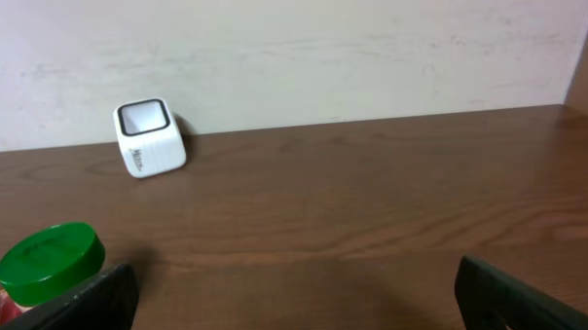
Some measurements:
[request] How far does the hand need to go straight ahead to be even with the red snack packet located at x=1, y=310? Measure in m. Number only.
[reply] 0.123
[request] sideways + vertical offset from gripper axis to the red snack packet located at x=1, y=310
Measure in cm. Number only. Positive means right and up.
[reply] [-25.1, -14.9]
